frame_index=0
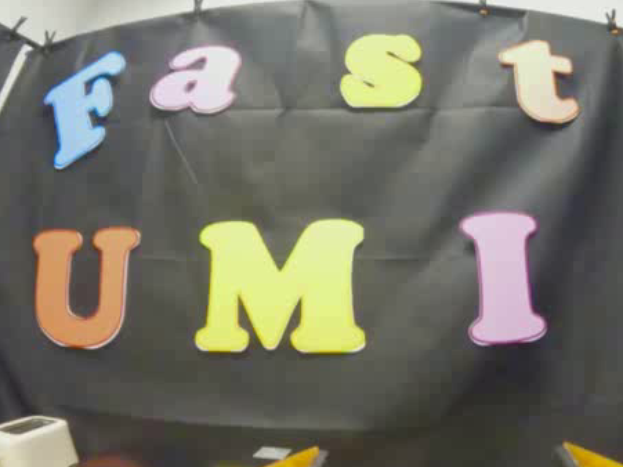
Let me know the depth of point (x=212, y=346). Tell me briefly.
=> Measured from the camera, point (x=212, y=346) is 888 millimetres away.
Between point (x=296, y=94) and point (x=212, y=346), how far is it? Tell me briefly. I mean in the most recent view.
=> The straight-line distance between point (x=212, y=346) and point (x=296, y=94) is 649 millimetres.
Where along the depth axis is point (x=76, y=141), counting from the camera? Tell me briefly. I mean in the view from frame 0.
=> In camera coordinates, point (x=76, y=141) has a depth of 1030 millimetres.
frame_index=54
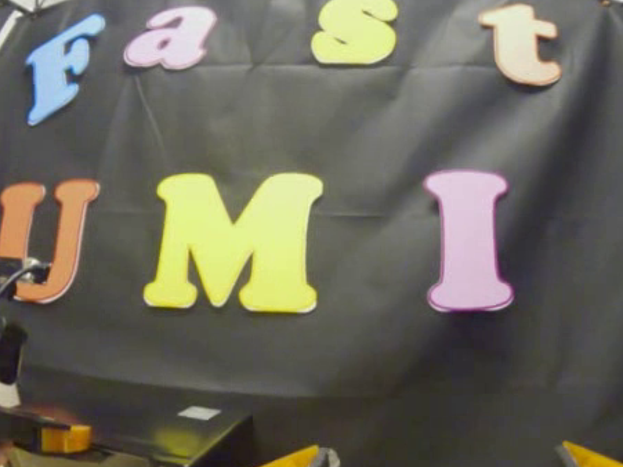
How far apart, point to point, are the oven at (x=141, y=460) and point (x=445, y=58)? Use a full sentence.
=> The distance from the oven at (x=141, y=460) to point (x=445, y=58) is 979 millimetres.
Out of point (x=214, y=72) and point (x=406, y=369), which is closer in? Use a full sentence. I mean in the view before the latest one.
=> Point (x=214, y=72) and point (x=406, y=369) differ in depth, and the closer of them is point (x=406, y=369).
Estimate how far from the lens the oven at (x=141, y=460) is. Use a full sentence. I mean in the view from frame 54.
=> The estimated depth of the oven at (x=141, y=460) from the camera is 416 millimetres.
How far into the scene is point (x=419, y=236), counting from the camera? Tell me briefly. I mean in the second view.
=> The camera sees point (x=419, y=236) at a depth of 813 millimetres.
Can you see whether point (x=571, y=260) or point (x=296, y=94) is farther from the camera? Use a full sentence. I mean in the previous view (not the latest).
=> Of point (x=571, y=260) and point (x=296, y=94), the camera is farther from point (x=296, y=94).
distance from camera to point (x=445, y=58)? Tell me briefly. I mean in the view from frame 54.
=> Point (x=445, y=58) is at a depth of 885 millimetres.
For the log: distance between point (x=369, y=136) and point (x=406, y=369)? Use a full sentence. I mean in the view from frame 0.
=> The real-world distance between point (x=369, y=136) and point (x=406, y=369) is approximately 560 millimetres.
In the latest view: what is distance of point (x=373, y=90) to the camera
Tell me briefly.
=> From the lens, point (x=373, y=90) is about 888 millimetres away.
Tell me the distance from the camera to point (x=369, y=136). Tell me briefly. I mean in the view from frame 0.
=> The camera's distance to point (x=369, y=136) comes out to 947 millimetres.
